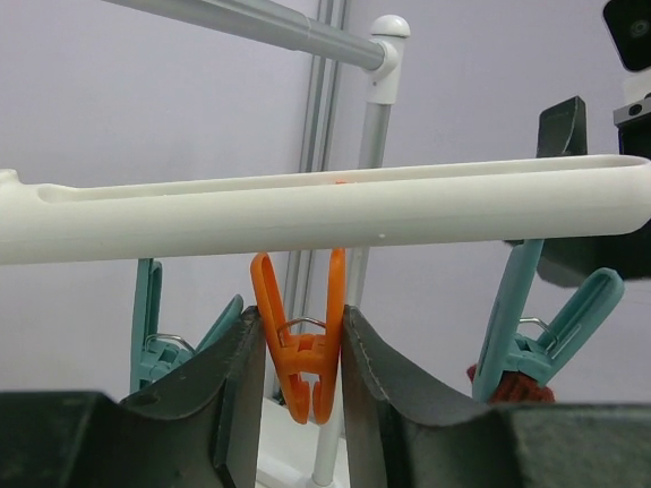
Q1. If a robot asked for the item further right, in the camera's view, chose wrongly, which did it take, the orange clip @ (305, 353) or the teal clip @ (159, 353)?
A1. The teal clip.

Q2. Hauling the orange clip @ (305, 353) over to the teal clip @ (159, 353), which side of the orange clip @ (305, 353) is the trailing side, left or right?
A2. Right.

